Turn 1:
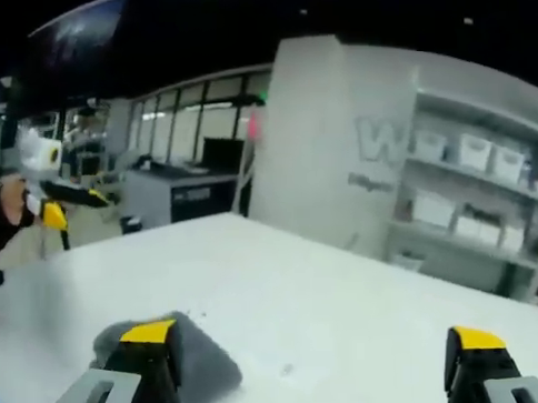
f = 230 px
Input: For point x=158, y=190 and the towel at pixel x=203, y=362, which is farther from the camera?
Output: Point x=158, y=190
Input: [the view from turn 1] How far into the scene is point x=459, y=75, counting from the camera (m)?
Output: 1.61m
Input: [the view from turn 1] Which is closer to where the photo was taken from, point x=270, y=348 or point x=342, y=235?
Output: Point x=270, y=348
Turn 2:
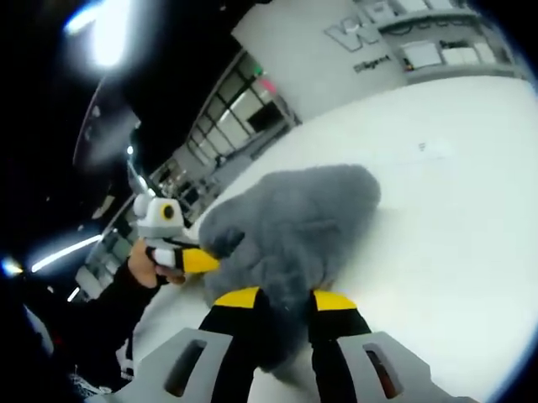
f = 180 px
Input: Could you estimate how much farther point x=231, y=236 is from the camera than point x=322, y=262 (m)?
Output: 0.05m
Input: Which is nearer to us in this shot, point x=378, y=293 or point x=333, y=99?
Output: Point x=378, y=293
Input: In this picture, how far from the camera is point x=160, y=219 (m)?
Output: 0.24m
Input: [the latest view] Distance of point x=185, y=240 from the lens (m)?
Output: 0.26m
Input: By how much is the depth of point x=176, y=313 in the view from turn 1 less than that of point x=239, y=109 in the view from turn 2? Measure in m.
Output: 3.33m
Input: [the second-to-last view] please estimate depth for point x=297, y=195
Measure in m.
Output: 2.69m
